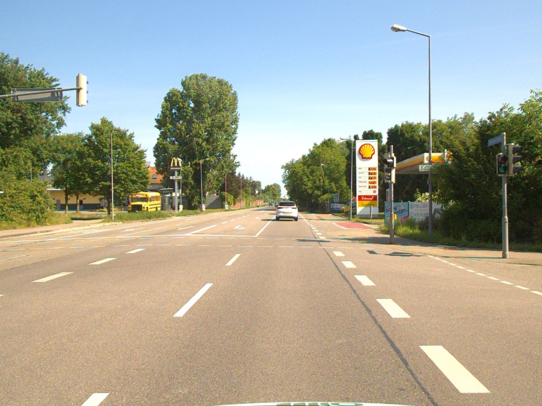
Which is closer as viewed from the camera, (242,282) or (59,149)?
(242,282)

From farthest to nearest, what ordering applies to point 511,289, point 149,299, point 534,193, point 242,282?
point 534,193, point 242,282, point 511,289, point 149,299

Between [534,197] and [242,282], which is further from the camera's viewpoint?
[534,197]

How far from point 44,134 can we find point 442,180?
4069 cm

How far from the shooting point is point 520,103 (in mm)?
19860

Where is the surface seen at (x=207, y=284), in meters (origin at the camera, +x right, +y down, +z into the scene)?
(-1.17, 1.44, 10.24)

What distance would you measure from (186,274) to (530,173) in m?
14.9

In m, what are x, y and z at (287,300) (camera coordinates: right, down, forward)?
(0.25, 1.45, 8.53)

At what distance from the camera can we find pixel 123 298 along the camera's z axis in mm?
8775

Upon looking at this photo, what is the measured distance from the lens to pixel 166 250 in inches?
679

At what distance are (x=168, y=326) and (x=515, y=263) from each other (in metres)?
10.8

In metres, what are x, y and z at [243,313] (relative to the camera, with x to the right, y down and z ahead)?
(-0.38, 1.46, 7.63)

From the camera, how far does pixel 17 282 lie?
1059cm

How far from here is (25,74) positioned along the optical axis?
48720mm

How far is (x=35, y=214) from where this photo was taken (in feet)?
133

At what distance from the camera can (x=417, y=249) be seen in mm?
18317

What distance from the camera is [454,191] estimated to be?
22471mm

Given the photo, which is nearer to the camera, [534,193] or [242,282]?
[242,282]

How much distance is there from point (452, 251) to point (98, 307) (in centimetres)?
1300

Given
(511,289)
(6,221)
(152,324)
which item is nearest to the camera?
(152,324)

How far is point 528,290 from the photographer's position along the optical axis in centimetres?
935

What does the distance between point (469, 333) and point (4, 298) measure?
698 cm

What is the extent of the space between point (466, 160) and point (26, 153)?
41464mm
